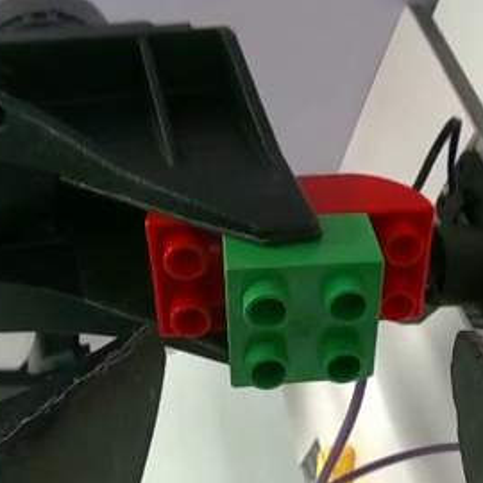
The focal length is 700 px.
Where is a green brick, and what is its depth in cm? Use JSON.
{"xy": [303, 301], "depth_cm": 14.1}
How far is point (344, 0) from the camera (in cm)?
67.9
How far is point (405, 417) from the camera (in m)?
0.703
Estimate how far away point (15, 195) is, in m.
0.199
